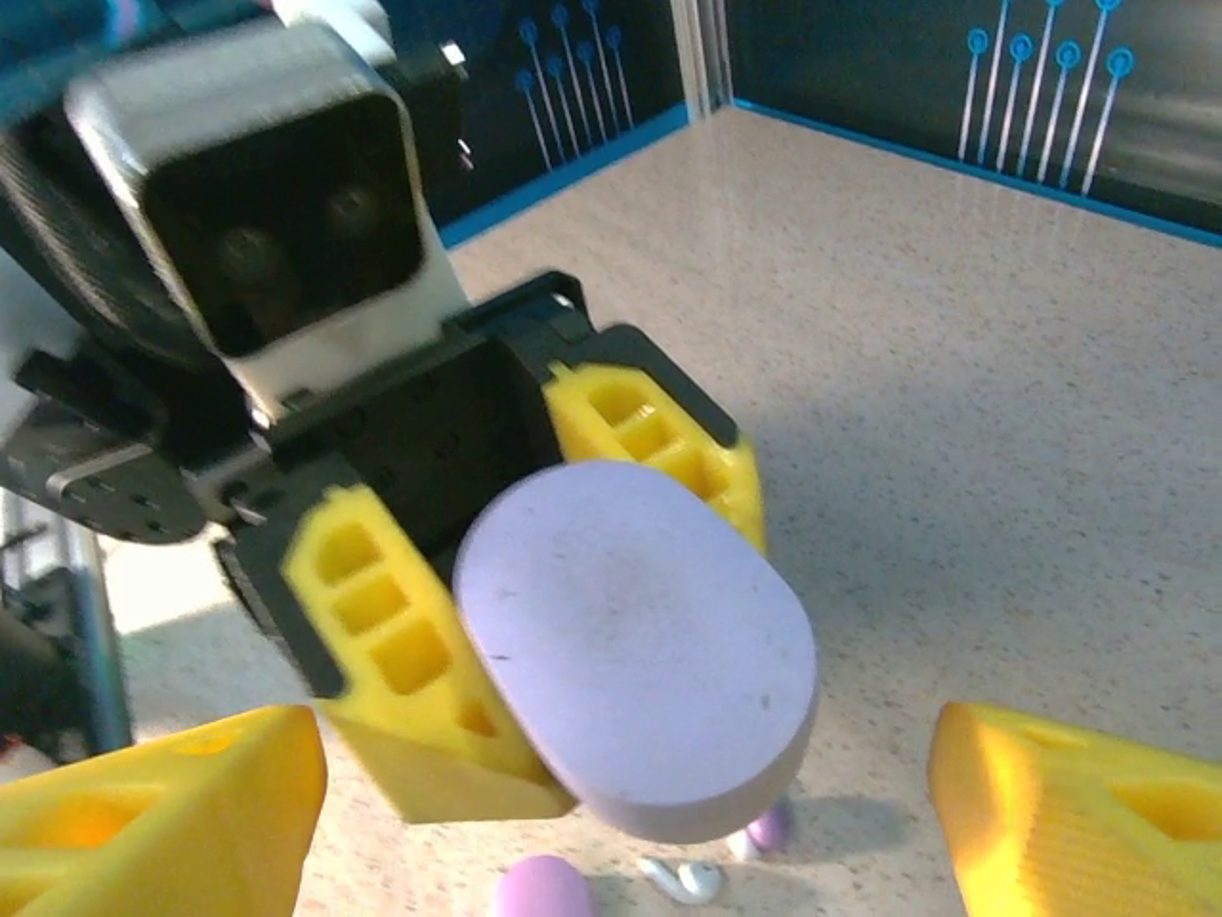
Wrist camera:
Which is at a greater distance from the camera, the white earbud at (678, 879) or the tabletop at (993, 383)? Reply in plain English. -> Of the white earbud at (678, 879) and the tabletop at (993, 383), the more distant from the viewpoint is the tabletop.
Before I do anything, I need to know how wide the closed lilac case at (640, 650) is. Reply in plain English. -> To grasp the closed lilac case at (640, 650), the gripper must open about 41 mm.
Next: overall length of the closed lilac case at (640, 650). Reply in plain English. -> The real-world length of the closed lilac case at (640, 650) comes to approximately 59 mm.
